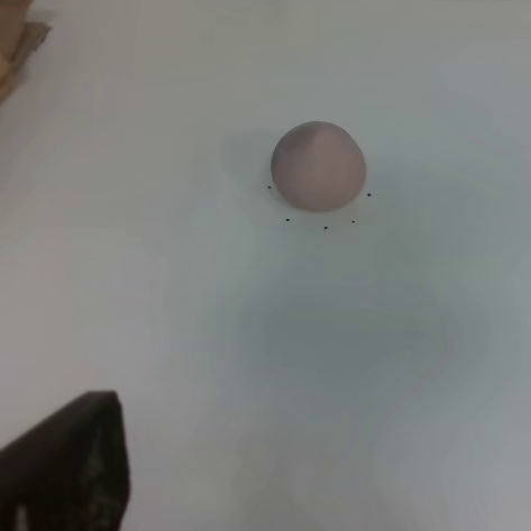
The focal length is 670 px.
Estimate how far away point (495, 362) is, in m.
0.417
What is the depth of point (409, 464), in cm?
37.6
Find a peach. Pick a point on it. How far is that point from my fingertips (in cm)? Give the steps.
Where the fingertips would meet: at (383, 439), depth ~ 12.0 cm
Peach: at (319, 163), depth ~ 46.1 cm
Forward = object depth - fingertip depth = 46.1 - 12.0 = 34.1 cm
Right of the fingertips ~ -3.0 cm
Down from the fingertips ~ -10.1 cm
Total distance = sqrt(forward**2 + right**2 + down**2) = sqrt(34.1**2 + (-3.0)**2 + (-10.1)**2) = 35.7 cm
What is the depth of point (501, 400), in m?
0.401
